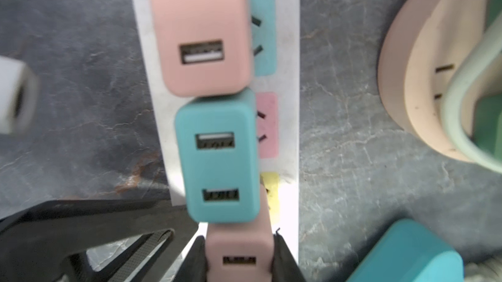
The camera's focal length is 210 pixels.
What's the biggest dimension of the teal plug located at (214, 121)? A rough figure will do.
0.04 meters
How wide is the teal plug located at (214, 121), for grasping purposes? A rough figure will do.
0.03 meters
If I'm looking through this camera, how far away is the teal plug located at (214, 121)? A rough figure will do.
0.07 meters
